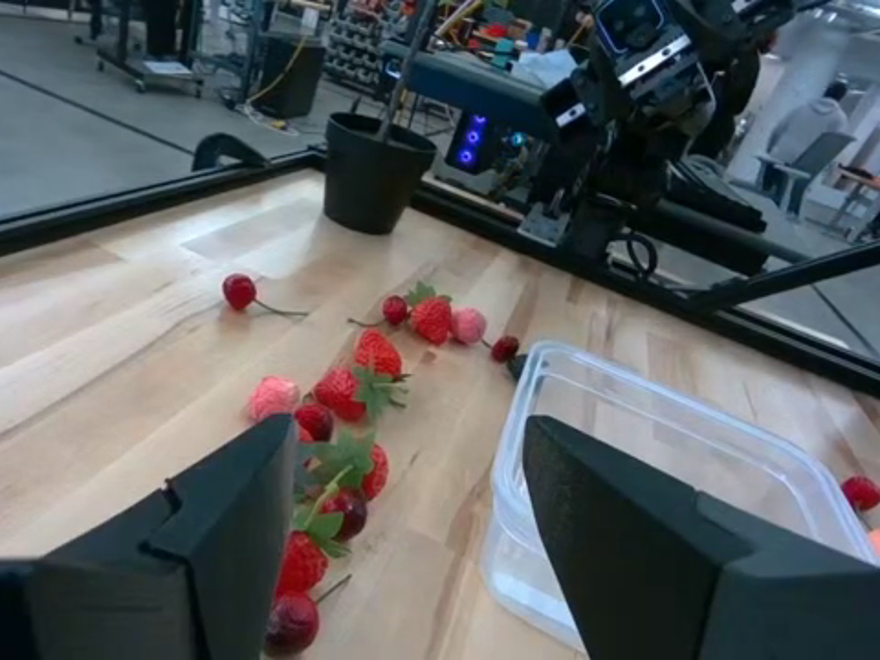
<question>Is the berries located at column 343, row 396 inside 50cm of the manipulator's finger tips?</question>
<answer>yep</answer>
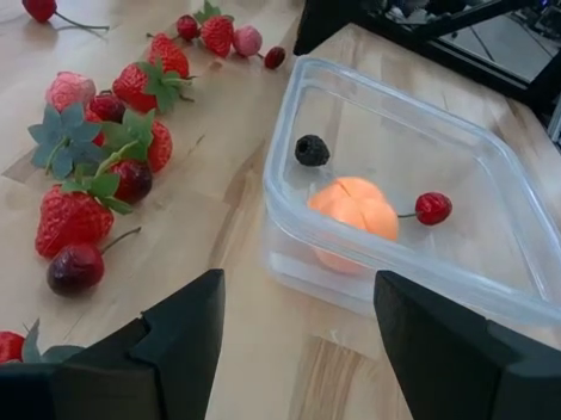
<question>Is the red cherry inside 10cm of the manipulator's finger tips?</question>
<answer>nope</answer>
